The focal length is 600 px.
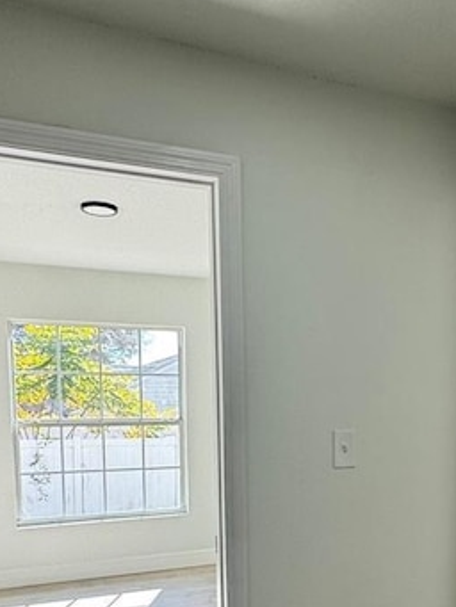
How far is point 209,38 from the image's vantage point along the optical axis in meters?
2.05

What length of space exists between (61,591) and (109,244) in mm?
2645

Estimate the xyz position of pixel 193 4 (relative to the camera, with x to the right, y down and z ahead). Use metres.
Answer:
(-0.07, -0.76, 1.91)

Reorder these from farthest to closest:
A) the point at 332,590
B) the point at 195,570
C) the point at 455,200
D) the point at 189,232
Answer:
1. the point at 195,570
2. the point at 189,232
3. the point at 455,200
4. the point at 332,590

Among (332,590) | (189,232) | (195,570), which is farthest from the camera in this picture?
(195,570)

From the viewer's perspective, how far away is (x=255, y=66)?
7.09 ft

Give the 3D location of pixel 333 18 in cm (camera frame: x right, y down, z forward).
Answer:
(32, -75, 192)

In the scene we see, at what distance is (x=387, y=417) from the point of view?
2.10m

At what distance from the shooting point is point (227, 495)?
1.89 m

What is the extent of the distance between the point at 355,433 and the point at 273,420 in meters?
0.32

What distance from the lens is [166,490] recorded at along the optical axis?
5.35 m

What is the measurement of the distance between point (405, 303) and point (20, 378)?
3810 mm

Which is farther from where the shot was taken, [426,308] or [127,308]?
[127,308]

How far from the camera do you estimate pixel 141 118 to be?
2022 millimetres

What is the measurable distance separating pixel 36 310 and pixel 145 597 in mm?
2442

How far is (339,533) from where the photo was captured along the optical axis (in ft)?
6.51

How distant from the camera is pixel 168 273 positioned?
5.52m

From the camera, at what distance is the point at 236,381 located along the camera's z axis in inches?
76.9

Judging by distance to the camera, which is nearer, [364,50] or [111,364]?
[364,50]

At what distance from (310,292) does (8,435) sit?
12.3 feet

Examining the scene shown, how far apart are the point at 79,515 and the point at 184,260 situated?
7.58 feet

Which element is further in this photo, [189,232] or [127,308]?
[127,308]

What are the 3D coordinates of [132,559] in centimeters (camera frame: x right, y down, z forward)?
(-84, 225, 503)
